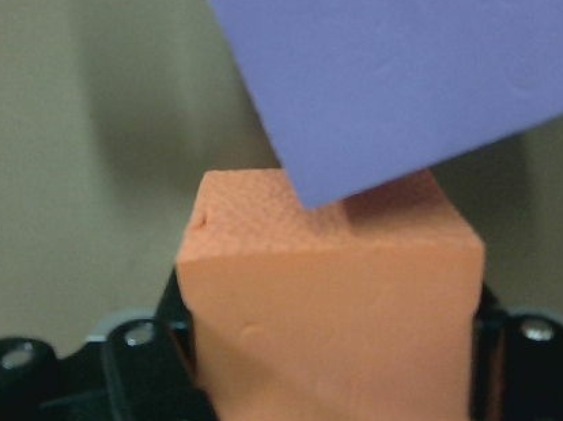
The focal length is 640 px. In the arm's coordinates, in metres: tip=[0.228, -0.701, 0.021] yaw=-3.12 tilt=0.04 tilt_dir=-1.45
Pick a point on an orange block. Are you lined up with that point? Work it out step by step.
Orange block: at (332, 310)
Spot straight below the gripper: (320, 273)
Offset right in the image ≈ 0.000 m
Offset up in the image ≈ 0.011 m (measured in the arm's xy plane; from this camera angle, the point appears below the landing spot)
Image right, in the arm's axes = (cos(yaw), sin(yaw)) = (cos(-3.12), sin(-3.12)) = (-1.000, -0.022)
Image up, in the arm's axes = (-sin(yaw), cos(yaw)) = (0.022, -1.000)
Move = offset right × image right + offset up × image up = 0.000 × (-1.000, -0.022) + 0.011 × (0.022, -1.000) = (0.000, -0.011) m
Target = tip + move = (0.228, -0.701) + (0.000, -0.011) = (0.228, -0.712) m
Length of the move = √(0.000² + (-0.011)²) = 0.011 m
Lined up (within 0.02 m)? 0.011 < 0.02, so yes
